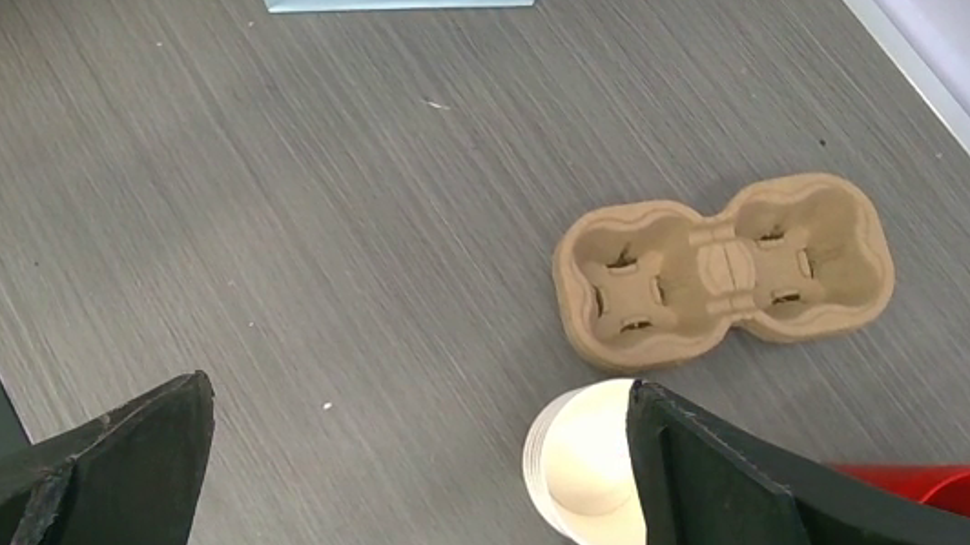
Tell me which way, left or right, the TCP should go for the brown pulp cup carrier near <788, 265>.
right
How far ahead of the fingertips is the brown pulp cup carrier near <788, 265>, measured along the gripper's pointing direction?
approximately 26.3 cm
